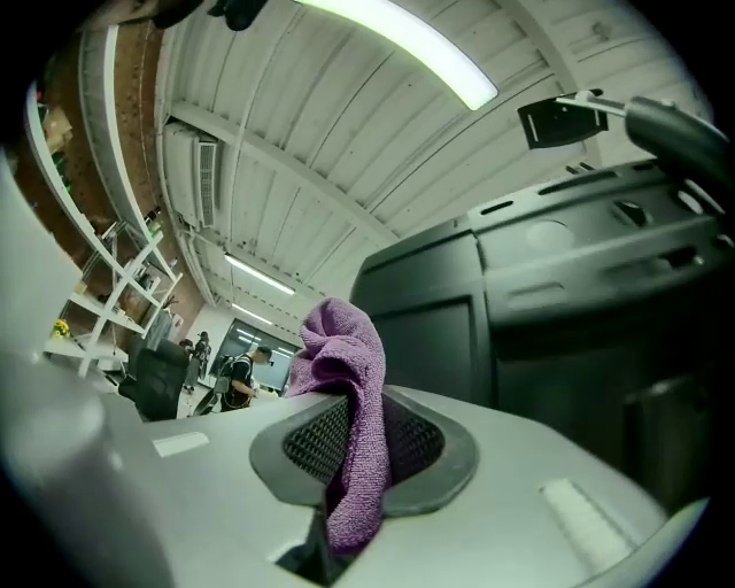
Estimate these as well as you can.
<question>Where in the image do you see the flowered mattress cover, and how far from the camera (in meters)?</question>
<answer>I can't see the flowered mattress cover here.</answer>
